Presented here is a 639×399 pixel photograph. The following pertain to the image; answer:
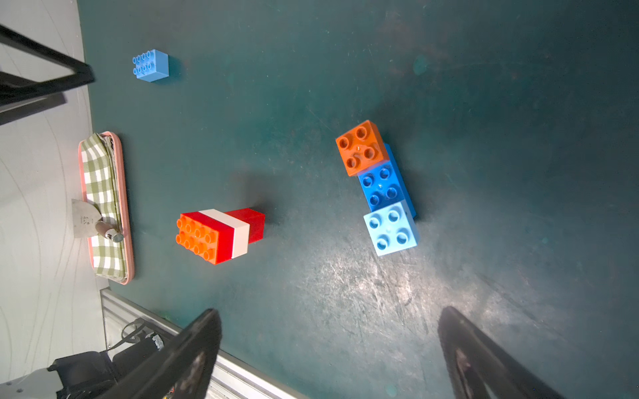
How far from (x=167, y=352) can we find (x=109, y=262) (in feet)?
1.97

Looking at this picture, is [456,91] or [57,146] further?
[57,146]

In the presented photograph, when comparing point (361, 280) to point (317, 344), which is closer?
point (361, 280)

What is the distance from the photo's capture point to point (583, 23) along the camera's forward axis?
0.14 metres

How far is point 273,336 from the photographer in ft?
0.97

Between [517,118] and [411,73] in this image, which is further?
[411,73]

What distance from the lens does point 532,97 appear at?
0.513 feet

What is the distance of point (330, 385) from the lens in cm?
25.7

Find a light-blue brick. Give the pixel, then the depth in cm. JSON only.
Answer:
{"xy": [390, 228], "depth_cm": 17.1}

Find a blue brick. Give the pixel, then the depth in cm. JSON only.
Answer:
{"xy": [382, 186], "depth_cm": 19.2}

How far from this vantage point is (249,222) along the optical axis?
0.864 feet

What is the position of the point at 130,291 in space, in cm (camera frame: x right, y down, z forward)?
(-42.8, 19.8, 50.3)

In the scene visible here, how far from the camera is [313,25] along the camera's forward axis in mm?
236

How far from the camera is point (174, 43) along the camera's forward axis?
1.177 feet

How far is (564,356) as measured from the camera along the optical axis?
0.16m

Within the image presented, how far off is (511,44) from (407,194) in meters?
0.12

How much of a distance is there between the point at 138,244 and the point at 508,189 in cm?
61.0

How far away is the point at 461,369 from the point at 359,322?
16.5cm

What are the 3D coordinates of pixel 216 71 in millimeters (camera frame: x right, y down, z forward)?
(-146, -163, 314)
